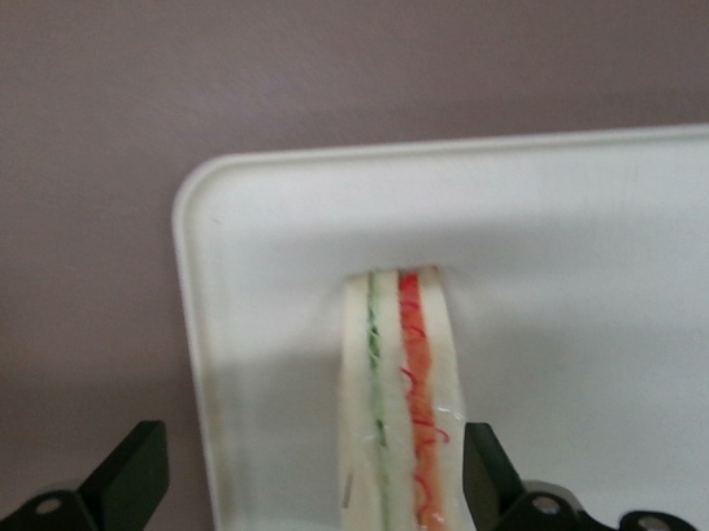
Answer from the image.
From the camera, how far is point (696, 408)? Answer: 0.273m
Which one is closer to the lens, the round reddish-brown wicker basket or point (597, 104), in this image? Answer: not in frame
Depth reading at the sandwich? Answer: 0.213m
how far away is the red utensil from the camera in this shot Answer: not found
